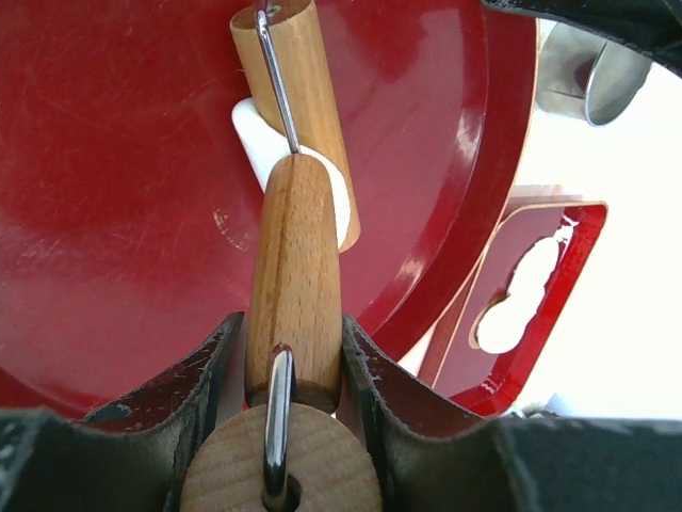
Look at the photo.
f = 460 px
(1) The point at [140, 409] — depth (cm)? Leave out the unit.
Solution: 7.2
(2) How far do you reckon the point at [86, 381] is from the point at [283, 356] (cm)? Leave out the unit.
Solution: 15.1
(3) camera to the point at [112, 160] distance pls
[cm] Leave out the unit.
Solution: 16.7
